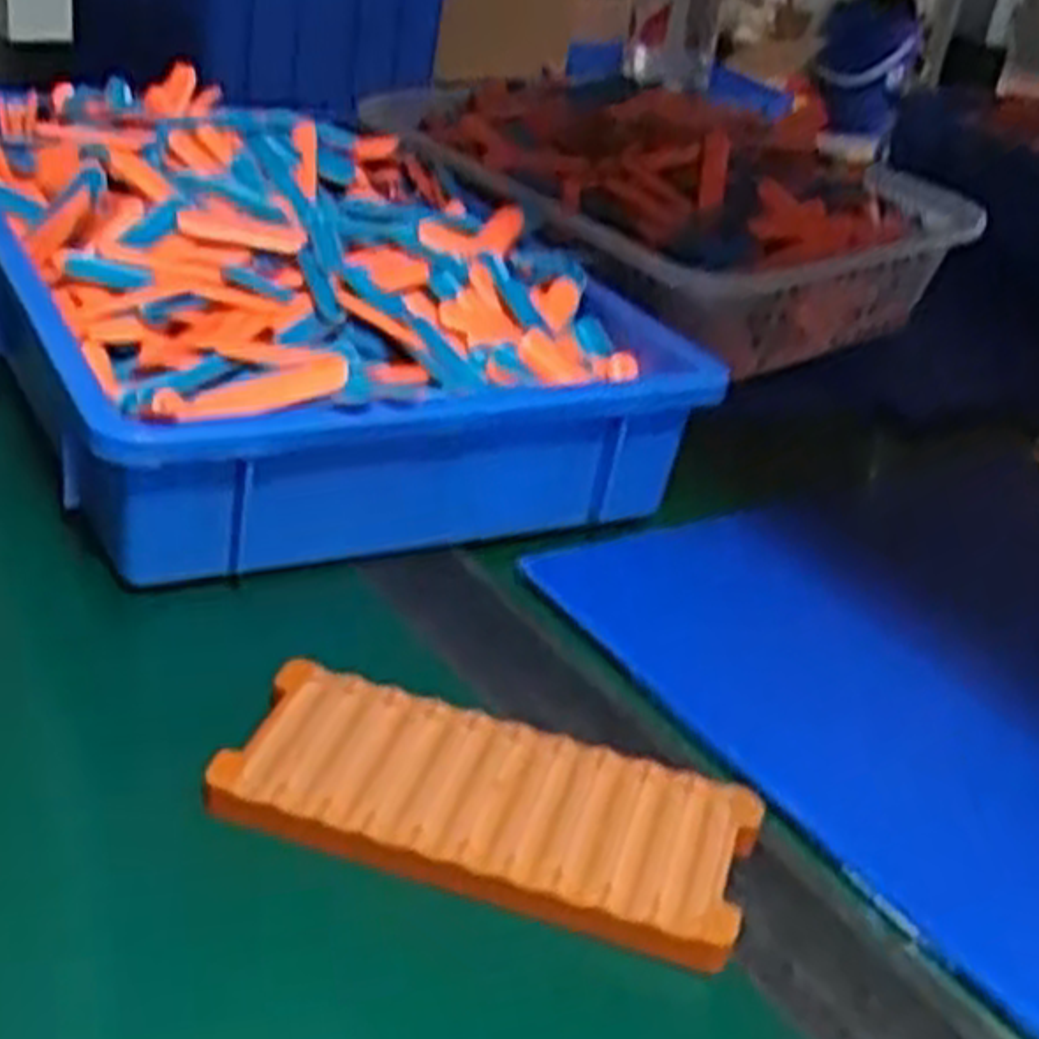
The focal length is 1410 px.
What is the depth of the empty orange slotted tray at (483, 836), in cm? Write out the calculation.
Endpoints: (216, 752), (740, 921)
Real span ≈ 18.5 cm
Span in the image = √((740 − 216)² + (921 − 752)²) = 551 px
Distance = focal length × real span ÷ span in the image = 1410 × 18.5 ÷ 551 = 47.3 cm
